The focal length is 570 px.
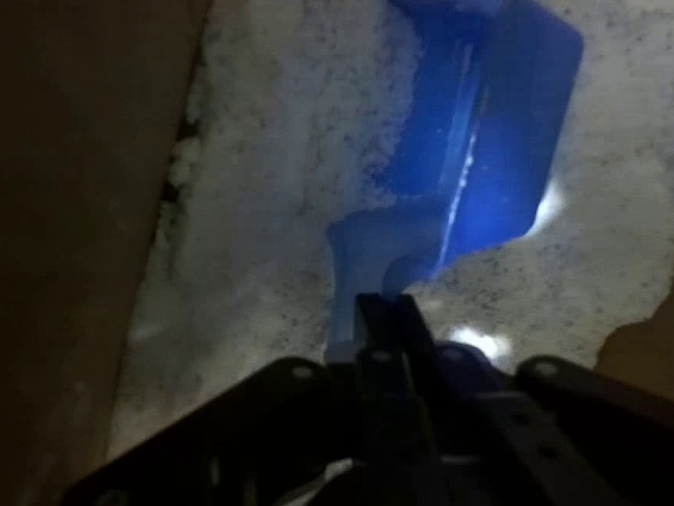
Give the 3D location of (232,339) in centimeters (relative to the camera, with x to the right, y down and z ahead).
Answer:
(-5.7, 4.7, 30.1)

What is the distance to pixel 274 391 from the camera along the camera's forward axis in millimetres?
112

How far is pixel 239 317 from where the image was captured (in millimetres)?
301

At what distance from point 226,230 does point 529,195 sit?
0.153 meters

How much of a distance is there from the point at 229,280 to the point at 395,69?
0.135 metres

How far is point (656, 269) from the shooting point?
1.034 ft

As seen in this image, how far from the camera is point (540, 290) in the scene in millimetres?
310

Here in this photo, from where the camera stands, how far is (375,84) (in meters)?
0.282

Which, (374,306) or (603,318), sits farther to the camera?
(603,318)

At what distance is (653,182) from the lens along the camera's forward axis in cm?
31.8

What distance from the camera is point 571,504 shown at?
0.256 feet

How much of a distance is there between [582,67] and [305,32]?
0.481ft

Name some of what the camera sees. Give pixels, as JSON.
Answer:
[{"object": "blue scoop", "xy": [502, 136]}]

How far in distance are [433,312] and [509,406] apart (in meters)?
0.209

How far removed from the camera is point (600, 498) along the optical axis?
3.11 inches

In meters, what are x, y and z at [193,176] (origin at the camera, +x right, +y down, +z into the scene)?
(-0.074, -0.040, 0.289)

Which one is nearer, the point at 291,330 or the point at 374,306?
the point at 374,306
